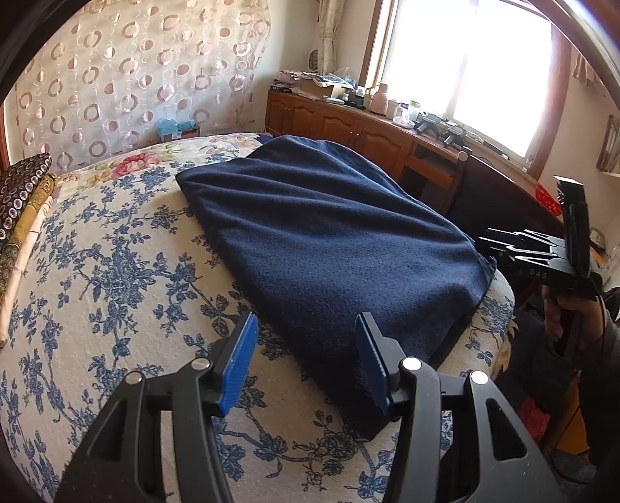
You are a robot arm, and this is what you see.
Could you check which is nearer to the camera, the spot at pixel (x=226, y=142) or the spot at pixel (x=288, y=90)? Reply in plain English.

Of the spot at pixel (x=226, y=142) and the spot at pixel (x=288, y=90), nearest the camera position is the spot at pixel (x=226, y=142).

For this image, is the camera closer to the spot at pixel (x=236, y=227) or not, when compared with the spot at pixel (x=278, y=56)?

Yes

Estimate, in the real 3D scene, the distance from the spot at pixel (x=257, y=308) to the spot at pixel (x=298, y=122). Answer in cm. Reply in plain English.

Between the spot at pixel (x=257, y=308) and the spot at pixel (x=298, y=122), the distance is 189.7 cm.

